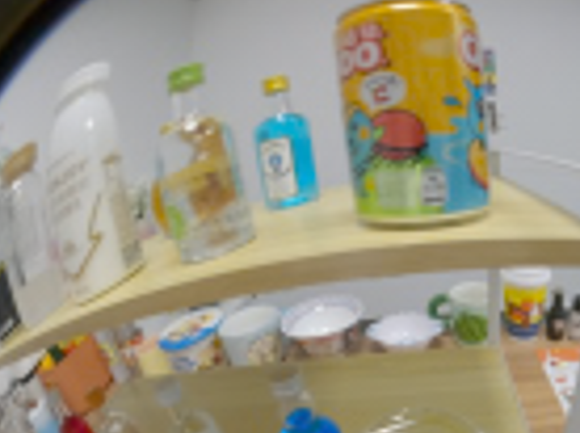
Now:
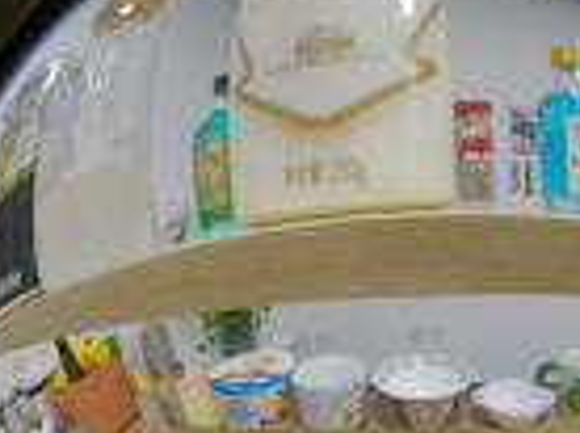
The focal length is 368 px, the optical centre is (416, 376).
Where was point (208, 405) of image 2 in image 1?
[160, 360]
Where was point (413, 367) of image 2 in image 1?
[315, 311]
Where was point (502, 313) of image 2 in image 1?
hidden
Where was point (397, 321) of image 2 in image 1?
hidden
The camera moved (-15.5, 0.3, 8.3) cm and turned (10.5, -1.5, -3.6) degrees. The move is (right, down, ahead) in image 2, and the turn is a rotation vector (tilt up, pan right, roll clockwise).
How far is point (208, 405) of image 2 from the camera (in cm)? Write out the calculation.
Match in image 1: (160, 360)
Lens distortion: too large to triangulate
Depth: about 54.5 cm
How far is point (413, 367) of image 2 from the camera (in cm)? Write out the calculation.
Match in image 1: (315, 311)
Lens distortion: small
Corrected for the turn = (315, 311) rotated by (-10.5, 1.5, 3.6) degrees = (329, 374)
Parallax in x = 329 - 413 = -84 px
Pixels from centre = 329 - 416 = -87 px
Depth = (focal length * move right - pixels from centre * move ahead) / parallax = (368 * (-15.5) - (-87) * 8.3) / (-84) = (-5704 - (-722.1)) / (-84) = -4981.9 / (-84) = 59.3 cm
